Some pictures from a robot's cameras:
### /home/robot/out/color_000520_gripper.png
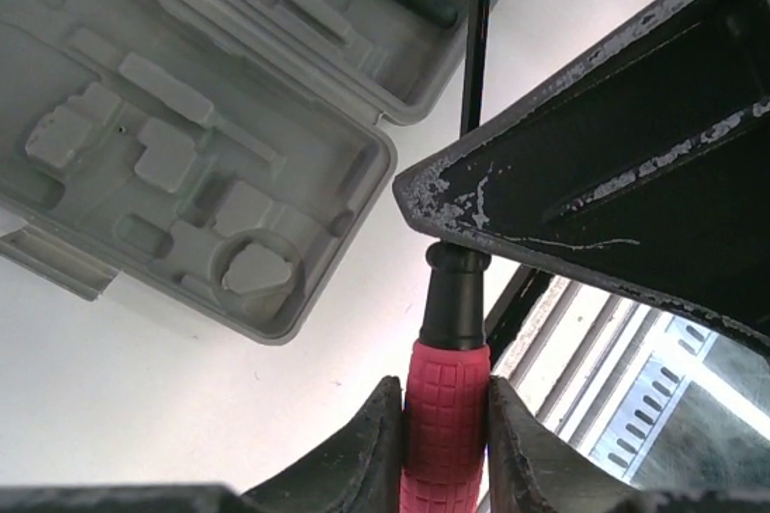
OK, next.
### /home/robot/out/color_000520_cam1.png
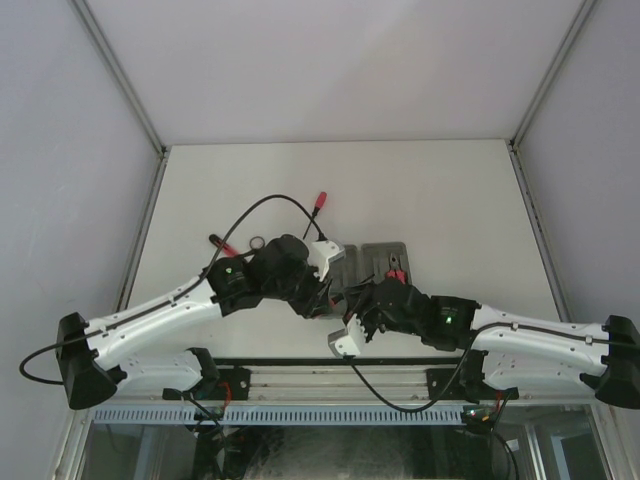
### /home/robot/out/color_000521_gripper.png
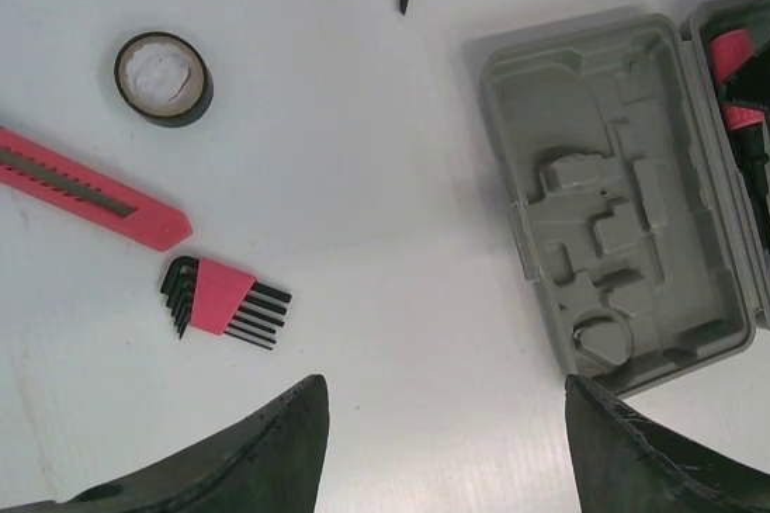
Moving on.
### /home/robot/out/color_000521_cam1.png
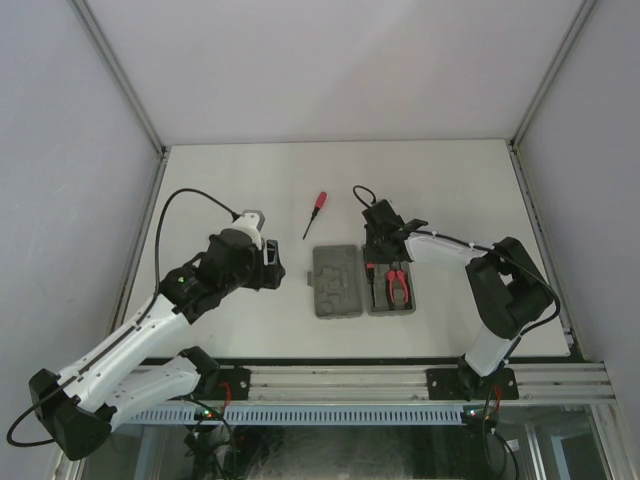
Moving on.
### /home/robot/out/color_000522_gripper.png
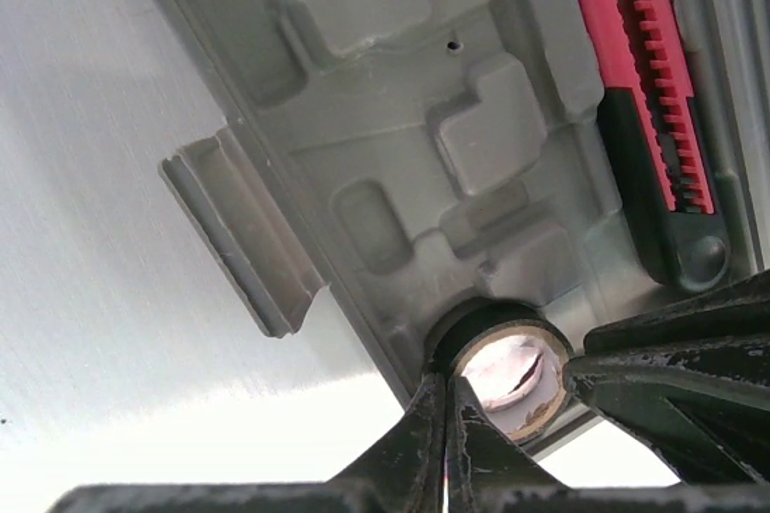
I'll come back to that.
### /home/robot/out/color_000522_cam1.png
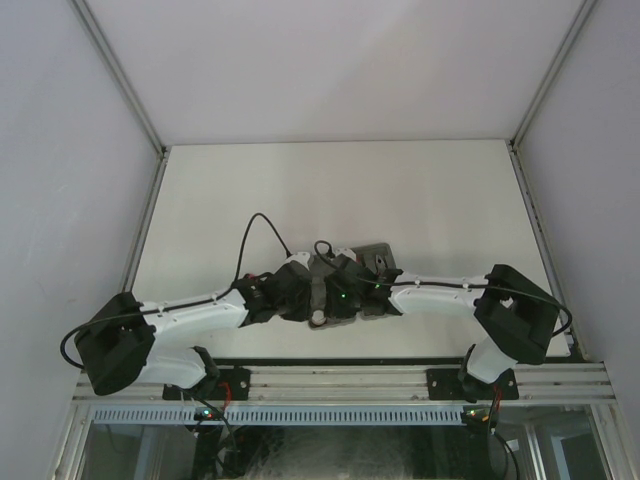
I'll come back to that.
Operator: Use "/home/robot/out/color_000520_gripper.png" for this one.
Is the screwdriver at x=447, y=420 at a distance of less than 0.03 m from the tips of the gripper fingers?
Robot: Yes.
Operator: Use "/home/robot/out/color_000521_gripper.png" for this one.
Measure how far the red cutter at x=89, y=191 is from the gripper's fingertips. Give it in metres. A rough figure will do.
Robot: Around 0.22 m.
